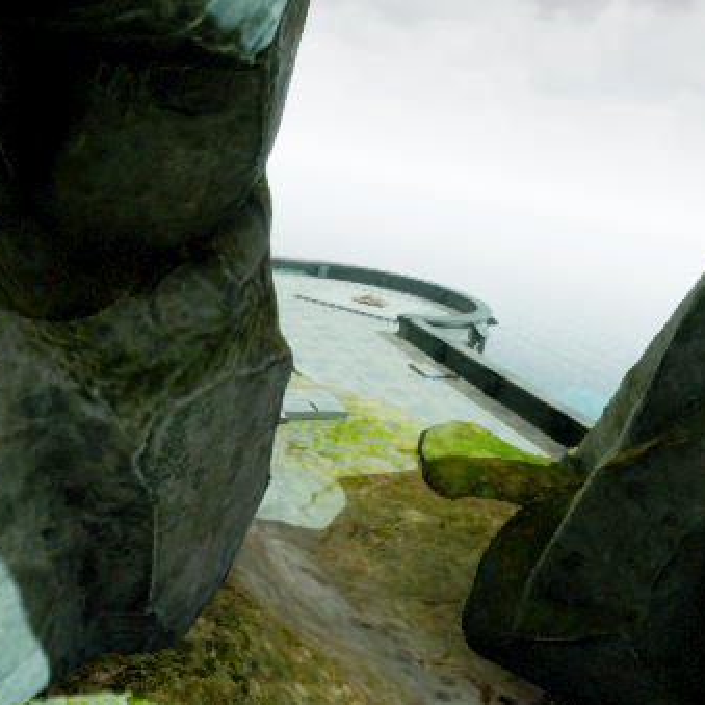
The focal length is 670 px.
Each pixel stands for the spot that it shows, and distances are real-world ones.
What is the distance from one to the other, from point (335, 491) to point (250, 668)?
7623 mm

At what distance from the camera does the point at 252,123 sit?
3526 mm

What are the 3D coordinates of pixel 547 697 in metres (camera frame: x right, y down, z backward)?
(2.42, 4.26, -7.62)

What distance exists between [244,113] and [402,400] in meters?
17.2

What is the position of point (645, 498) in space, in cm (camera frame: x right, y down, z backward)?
(315, 158, -691)

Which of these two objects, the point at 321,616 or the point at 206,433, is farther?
the point at 321,616

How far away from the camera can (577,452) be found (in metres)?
15.0

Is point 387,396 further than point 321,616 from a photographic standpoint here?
Yes

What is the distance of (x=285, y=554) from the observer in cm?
849

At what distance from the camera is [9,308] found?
2.89 m

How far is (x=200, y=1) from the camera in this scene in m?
2.14

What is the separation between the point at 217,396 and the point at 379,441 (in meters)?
11.5

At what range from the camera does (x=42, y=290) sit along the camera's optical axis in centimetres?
320

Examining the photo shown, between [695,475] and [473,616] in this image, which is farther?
[473,616]

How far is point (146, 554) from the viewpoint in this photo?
12.4 ft

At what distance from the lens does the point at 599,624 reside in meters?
6.94

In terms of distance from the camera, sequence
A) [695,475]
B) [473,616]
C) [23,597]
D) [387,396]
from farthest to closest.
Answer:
1. [387,396]
2. [473,616]
3. [695,475]
4. [23,597]

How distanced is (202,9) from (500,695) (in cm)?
766

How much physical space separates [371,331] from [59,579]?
2515cm

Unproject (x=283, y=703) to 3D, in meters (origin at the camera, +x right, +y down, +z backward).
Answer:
(-0.53, 2.71, -4.79)

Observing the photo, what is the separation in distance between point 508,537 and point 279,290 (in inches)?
1019

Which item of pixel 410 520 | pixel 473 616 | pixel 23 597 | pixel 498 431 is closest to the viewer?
pixel 23 597

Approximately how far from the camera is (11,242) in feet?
9.99
